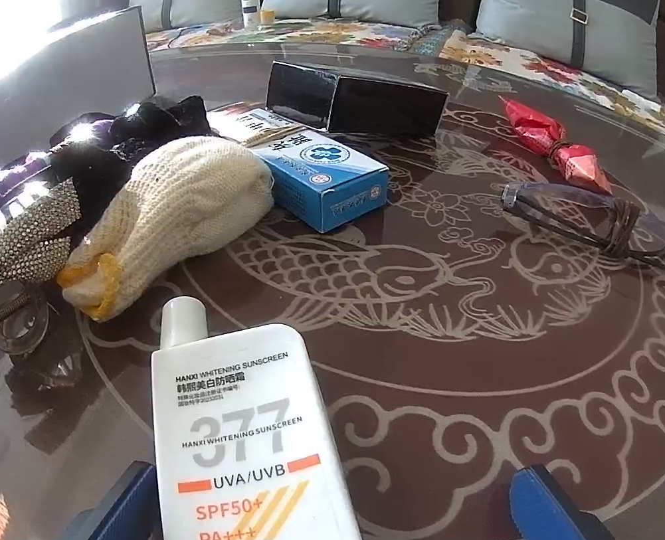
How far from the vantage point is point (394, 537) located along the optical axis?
92 millimetres

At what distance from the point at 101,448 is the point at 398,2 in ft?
4.011

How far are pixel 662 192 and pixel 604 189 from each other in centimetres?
11.8

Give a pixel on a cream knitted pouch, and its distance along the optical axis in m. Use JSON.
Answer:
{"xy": [182, 220], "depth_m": 0.149}

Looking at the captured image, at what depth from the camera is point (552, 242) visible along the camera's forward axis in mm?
186

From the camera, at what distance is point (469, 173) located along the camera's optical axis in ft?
0.755

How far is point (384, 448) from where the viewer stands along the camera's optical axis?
112mm

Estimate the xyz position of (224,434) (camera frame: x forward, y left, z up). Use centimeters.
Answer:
(9.7, 2.8, -4.2)

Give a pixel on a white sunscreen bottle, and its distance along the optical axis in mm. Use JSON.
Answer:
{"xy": [256, 479], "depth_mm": 88}

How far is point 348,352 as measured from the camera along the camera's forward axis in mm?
138

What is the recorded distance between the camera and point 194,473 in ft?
0.291

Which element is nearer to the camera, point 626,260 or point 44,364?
point 44,364

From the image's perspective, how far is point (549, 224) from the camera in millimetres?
186

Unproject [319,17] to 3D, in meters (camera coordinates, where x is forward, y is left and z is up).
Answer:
(1.058, 0.039, 0.765)

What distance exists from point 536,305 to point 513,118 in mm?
178

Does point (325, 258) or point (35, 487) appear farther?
point (325, 258)

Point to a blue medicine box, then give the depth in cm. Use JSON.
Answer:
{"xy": [328, 179], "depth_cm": 17.3}

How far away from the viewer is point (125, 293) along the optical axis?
13.8 centimetres

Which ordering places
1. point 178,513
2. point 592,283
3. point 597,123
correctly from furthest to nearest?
1. point 597,123
2. point 592,283
3. point 178,513

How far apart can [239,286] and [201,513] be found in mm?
95
